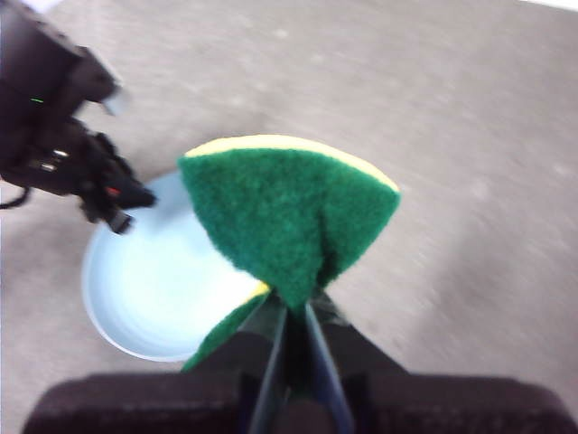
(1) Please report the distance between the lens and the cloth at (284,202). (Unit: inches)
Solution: 5in.
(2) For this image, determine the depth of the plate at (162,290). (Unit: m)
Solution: 0.41m.
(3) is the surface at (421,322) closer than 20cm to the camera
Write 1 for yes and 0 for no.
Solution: 0
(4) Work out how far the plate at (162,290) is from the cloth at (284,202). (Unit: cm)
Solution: 33cm.
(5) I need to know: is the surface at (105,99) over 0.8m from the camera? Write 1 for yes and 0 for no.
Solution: 0
